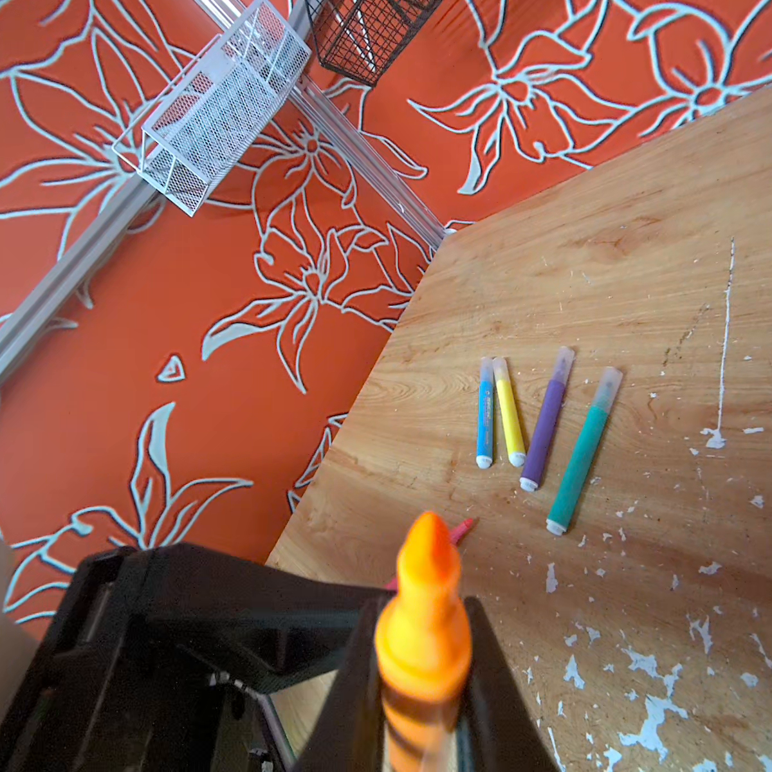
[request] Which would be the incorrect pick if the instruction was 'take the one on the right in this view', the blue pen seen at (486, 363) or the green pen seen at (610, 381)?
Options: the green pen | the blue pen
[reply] the blue pen
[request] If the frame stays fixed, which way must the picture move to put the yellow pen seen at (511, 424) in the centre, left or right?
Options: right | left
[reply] left
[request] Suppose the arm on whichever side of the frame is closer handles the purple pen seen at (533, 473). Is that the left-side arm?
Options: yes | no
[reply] no
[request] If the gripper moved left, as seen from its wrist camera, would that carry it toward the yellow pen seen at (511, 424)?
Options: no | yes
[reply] no
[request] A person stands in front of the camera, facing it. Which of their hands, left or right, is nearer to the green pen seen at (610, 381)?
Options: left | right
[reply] left
